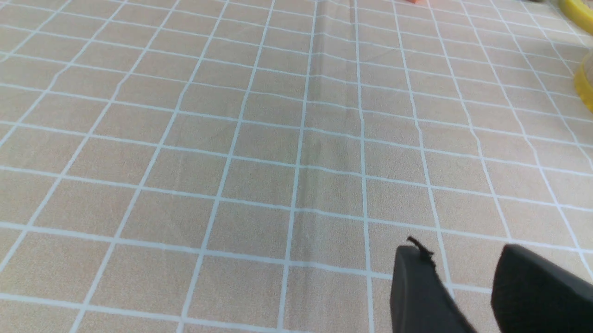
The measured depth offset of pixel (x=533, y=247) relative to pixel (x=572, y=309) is 18.9 centimeters.
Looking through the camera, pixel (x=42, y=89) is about 31.2 centimeters away.
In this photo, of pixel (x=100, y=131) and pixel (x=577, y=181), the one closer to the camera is pixel (x=100, y=131).
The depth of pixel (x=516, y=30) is 54.7 centimeters.
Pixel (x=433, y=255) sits 25.8 centimeters from the camera.
